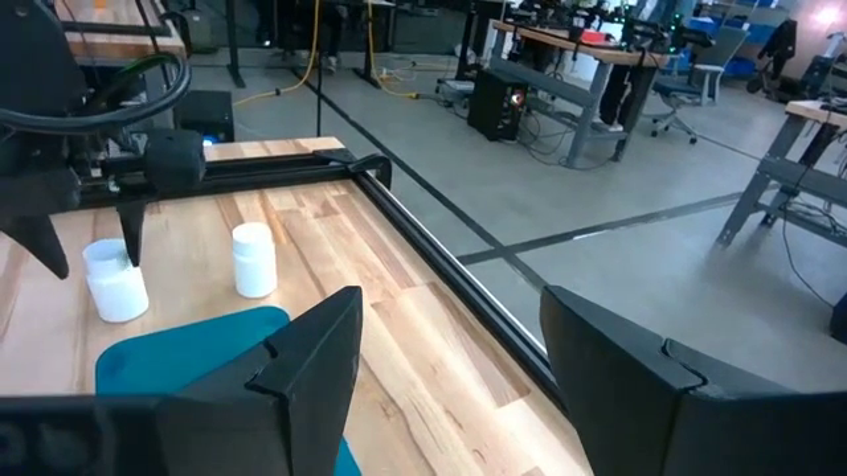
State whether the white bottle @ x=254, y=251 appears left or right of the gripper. Confirmed: left.
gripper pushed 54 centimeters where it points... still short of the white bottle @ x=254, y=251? No.
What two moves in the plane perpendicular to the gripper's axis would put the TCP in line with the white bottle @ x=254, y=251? It's 17.2 centimeters left and 10.5 centimeters down.
